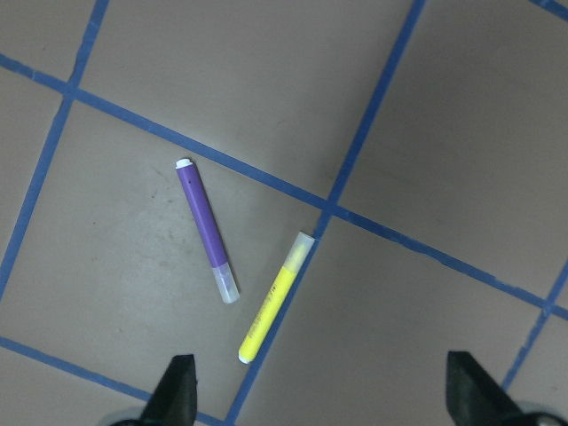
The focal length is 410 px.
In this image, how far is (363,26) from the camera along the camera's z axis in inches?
13.83

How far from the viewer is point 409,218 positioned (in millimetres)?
382

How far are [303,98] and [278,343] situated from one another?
230mm

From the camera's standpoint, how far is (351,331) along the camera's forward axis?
39.8cm

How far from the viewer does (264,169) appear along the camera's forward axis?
14.46 inches

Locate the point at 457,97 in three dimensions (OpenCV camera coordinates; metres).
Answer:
(0.152, -0.104, 0.366)

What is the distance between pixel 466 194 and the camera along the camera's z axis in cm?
38.1

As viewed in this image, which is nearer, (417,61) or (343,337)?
(417,61)

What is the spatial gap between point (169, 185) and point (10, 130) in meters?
0.140

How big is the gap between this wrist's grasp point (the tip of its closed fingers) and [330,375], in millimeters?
267

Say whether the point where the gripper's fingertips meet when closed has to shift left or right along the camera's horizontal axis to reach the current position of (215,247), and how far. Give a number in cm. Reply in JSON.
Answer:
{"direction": "left", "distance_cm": 7.6}

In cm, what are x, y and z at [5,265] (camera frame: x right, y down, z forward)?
(-25.1, 4.6, 36.7)

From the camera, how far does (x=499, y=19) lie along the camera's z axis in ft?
1.170

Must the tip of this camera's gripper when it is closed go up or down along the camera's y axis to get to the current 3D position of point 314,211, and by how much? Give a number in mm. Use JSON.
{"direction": "up", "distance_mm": 60}

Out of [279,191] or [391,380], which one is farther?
[391,380]

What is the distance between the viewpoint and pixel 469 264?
0.393 metres

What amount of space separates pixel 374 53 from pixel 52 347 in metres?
0.395

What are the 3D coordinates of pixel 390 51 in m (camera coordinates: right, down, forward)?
(0.090, -0.141, 0.356)

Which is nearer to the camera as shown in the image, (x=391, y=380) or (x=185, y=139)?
(x=185, y=139)

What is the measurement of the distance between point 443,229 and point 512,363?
0.161 metres

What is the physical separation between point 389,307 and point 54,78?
361 mm

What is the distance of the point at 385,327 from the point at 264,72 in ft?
0.860

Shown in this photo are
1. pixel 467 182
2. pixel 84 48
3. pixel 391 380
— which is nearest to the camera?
pixel 84 48

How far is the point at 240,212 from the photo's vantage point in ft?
1.221

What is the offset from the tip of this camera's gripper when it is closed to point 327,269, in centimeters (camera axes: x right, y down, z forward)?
(2.7, -0.6, 22.6)

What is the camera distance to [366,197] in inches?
14.82

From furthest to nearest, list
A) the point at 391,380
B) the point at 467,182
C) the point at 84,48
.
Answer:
1. the point at 391,380
2. the point at 467,182
3. the point at 84,48
